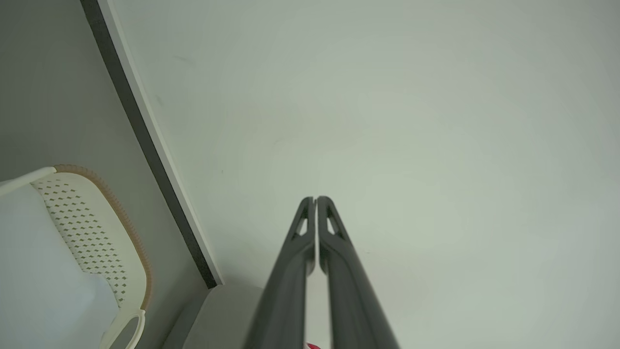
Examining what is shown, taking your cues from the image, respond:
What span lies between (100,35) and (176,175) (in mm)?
364

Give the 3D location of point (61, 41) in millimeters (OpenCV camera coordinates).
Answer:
(-496, -283, 441)

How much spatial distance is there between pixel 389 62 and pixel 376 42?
5.0 centimetres

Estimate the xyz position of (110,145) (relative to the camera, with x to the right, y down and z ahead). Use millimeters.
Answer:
(-471, -91, 547)

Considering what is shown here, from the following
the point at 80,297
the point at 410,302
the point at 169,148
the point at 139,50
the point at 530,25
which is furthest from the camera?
the point at 410,302

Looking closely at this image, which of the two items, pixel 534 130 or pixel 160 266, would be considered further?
pixel 160 266

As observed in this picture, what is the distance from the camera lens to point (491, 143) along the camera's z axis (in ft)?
1.912

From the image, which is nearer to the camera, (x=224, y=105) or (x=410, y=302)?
(x=224, y=105)

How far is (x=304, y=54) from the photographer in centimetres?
51.8

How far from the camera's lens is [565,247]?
705 mm

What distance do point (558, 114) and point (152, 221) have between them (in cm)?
107.3

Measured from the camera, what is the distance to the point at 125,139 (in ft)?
1.931

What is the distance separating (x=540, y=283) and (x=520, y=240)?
24.1cm

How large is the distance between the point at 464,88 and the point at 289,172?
464mm

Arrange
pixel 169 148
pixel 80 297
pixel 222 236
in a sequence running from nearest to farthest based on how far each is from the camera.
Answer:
pixel 80 297, pixel 169 148, pixel 222 236

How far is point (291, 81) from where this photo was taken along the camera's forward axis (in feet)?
1.791

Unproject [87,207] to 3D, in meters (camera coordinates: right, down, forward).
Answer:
(-0.376, 0.041, 0.388)

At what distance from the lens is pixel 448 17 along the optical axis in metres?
0.470

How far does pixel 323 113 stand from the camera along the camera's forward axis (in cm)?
57.7

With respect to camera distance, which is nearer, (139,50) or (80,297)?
(80,297)

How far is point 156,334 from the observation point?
2.106 ft

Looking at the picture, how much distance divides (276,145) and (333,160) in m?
0.153

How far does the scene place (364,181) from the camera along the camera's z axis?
66.1 cm
